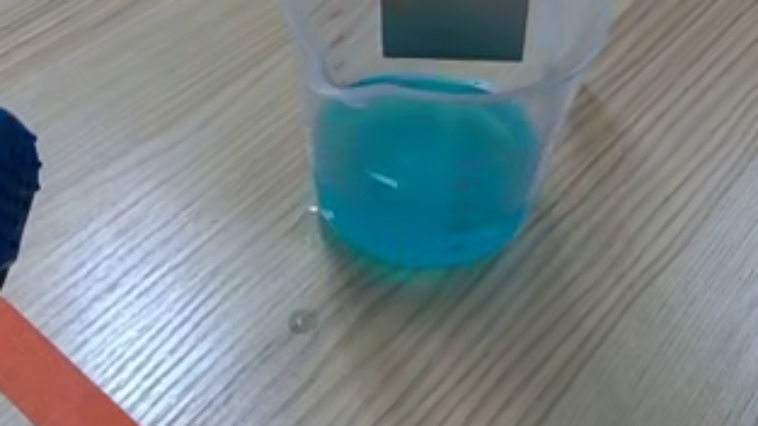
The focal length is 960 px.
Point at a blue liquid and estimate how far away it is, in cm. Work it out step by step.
Pixel: (425, 180)
Edges: (316, 171), (533, 171)
Apparent size = 533 − 316 = 217 px
Actual size ≈ 6.7 cm
Distance from the camera = focal length × actual size / apparent size = 960 × 6.7 / 217 = 29.6 cm
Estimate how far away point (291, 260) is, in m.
0.313
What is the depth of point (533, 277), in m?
0.309
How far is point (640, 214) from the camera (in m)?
0.329
